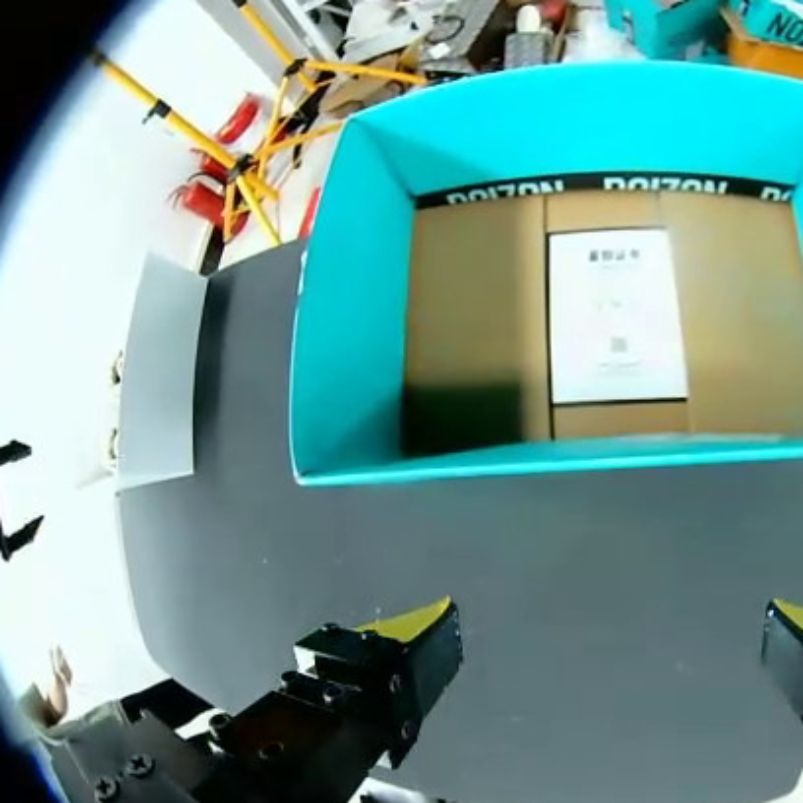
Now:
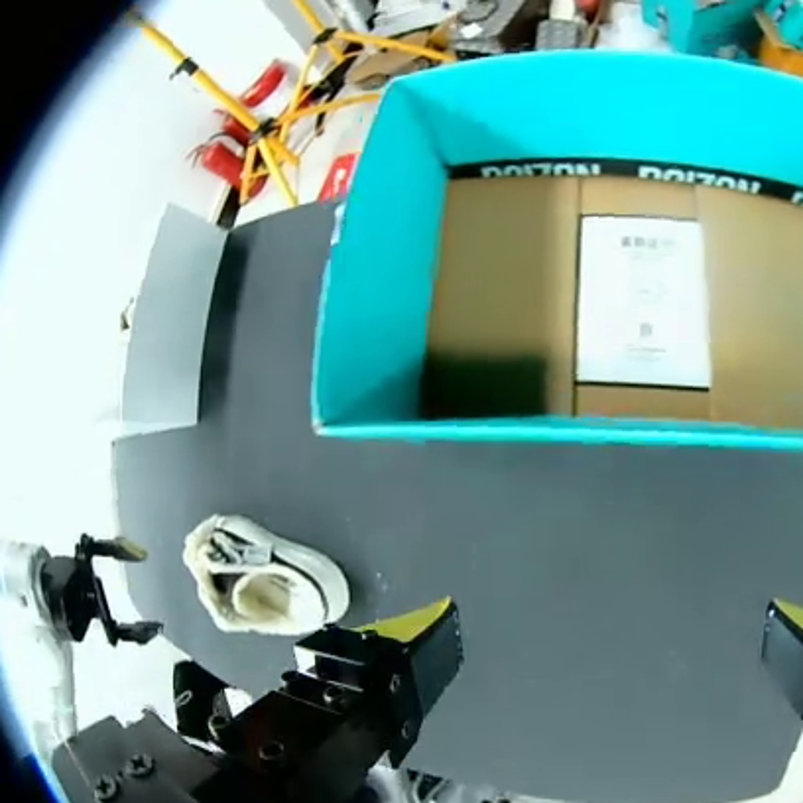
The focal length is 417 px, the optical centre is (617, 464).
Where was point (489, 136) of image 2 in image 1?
[451, 163]
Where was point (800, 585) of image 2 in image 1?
[798, 584]
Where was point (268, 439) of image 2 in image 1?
[260, 483]
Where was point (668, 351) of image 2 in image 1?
[642, 364]
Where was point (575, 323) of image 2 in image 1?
[548, 344]
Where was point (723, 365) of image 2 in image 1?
[699, 372]
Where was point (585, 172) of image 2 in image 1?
[550, 189]
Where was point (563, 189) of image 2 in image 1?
[529, 209]
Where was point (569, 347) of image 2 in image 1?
[544, 369]
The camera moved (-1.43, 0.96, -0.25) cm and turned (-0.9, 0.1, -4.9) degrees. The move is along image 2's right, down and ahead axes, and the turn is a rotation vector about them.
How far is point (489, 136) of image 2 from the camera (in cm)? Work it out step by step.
Match in image 1: (451, 163)
Lens distortion: too large to triangulate
Depth by eye ≈ 27.2 cm
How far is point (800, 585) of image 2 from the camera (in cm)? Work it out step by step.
Match in image 1: (798, 584)
Lens distortion: too large to triangulate
Depth by eye ≈ 36.0 cm
